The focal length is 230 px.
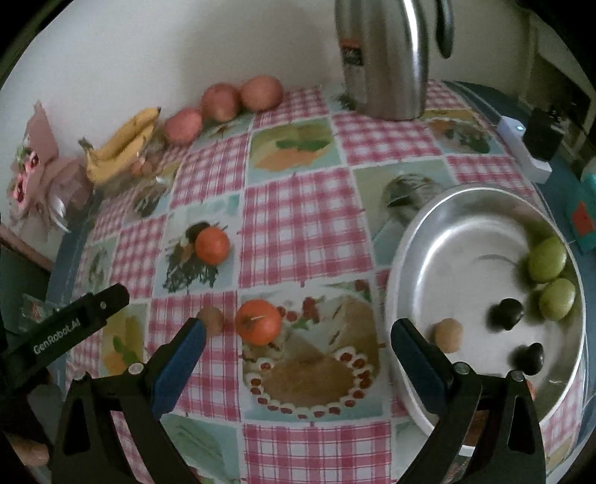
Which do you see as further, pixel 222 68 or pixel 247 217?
pixel 222 68

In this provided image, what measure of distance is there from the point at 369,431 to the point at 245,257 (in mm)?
192

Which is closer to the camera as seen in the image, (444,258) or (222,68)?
(444,258)

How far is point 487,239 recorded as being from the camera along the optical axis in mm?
163

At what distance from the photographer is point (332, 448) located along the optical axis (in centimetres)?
13.0

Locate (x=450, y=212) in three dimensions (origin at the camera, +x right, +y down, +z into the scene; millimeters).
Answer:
(134, -38, 165)

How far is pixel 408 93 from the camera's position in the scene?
8.63 inches

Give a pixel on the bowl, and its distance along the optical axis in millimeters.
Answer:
(410,238), 154 millimeters

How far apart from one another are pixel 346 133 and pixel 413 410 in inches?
11.75

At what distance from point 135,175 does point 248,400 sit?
439 millimetres

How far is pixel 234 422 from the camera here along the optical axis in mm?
155

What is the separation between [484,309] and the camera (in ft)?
0.471

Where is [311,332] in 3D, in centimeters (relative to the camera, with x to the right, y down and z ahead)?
(1.1, 6.1, 17.7)

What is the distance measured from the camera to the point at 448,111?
0.247 meters

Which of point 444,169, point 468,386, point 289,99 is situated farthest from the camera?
point 289,99

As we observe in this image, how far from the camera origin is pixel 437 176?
0.672ft

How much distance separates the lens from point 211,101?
31.3cm
